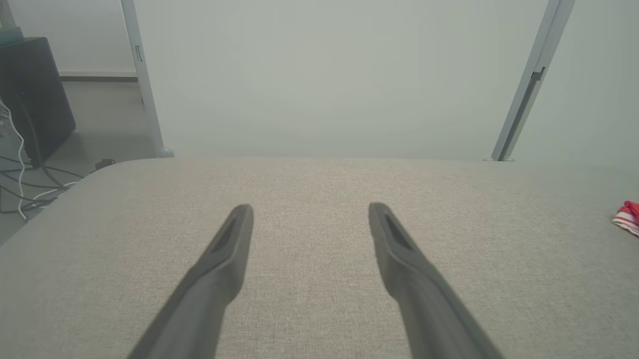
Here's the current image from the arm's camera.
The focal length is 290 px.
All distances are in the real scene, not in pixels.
Please compute the straight-line distance between the spot at x=56, y=37 and the spot at x=348, y=339. Round it. 11ft
Which is closer to the camera if you compare the spot at x=66, y=71 and the spot at x=120, y=169? the spot at x=120, y=169
Check if the spot at x=348, y=339 is closer to camera than the spot at x=83, y=40. (Y/N) Y
Need to know if the spot at x=56, y=37 is further from the camera than the spot at x=446, y=64. (Y/N) Y
